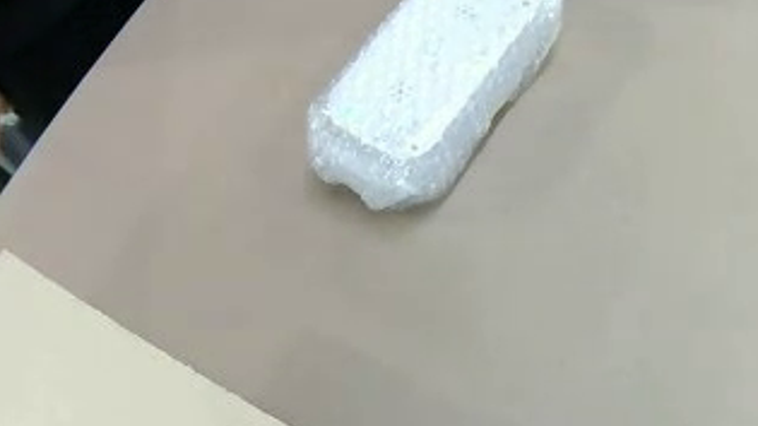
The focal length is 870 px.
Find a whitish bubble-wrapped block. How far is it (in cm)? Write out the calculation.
Position in the image: (395, 128)
Opposite edges: (377, 34), (492, 120)
Size in the image = √((492 - 377)² + (120 - 34)²) = 144 px
Actual size ≈ 8.4 cm
Depth = focal length × actual size / size in the image = 870 × 8.4 / 144 = 50.8 cm
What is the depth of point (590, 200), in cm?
50.2
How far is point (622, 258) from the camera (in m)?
0.488
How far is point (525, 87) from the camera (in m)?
0.534
